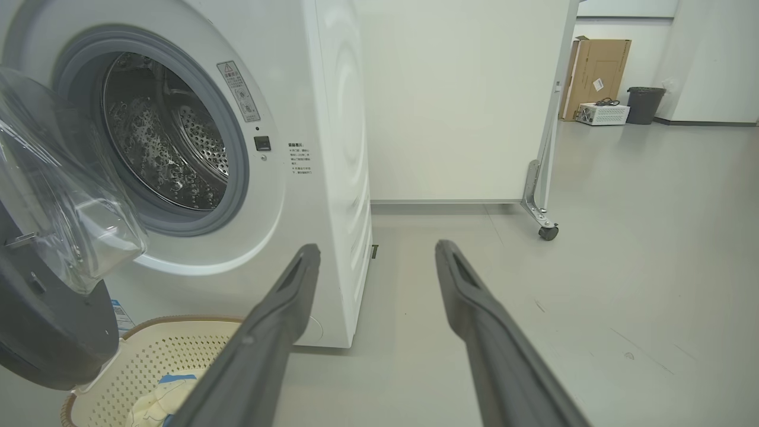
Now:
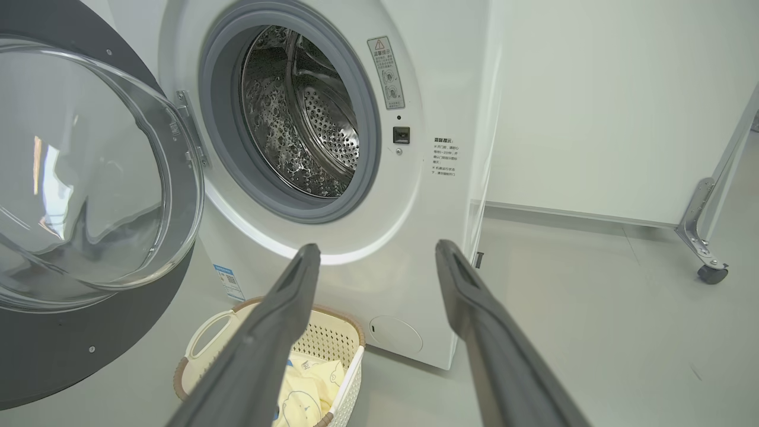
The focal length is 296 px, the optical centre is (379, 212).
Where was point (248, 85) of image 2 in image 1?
[114, 106]
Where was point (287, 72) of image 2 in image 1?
[157, 91]
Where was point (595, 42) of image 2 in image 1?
[439, 59]
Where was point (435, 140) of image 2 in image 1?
[289, 145]
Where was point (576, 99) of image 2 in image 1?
[432, 106]
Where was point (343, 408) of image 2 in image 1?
hidden
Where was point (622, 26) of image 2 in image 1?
[457, 46]
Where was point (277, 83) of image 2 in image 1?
[147, 104]
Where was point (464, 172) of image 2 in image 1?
[318, 169]
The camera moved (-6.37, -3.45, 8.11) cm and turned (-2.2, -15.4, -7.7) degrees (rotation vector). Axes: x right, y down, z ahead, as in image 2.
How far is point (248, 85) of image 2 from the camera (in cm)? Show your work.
Match in image 1: (114, 106)
Lens distortion: too large to triangulate
Estimated depth ~ 54.5 cm
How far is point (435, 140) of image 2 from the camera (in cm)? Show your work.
Match in image 1: (289, 145)
Lens distortion: small
With the camera's turn undone = (289, 145) rotated by (2.2, 15.4, 7.7) degrees = (381, 130)
Parallax in x = 381 - 435 = -54 px
Pixels from centre = 381 - 379 = 2 px
Depth = (focal length * move right - pixels from centre * move ahead) / parallax = (296 * (-6.37) - 2 * 8.11) / (-54) = (-1885.52 - 16.22) / (-54) = -1901.74 / (-54) = 35.2 cm
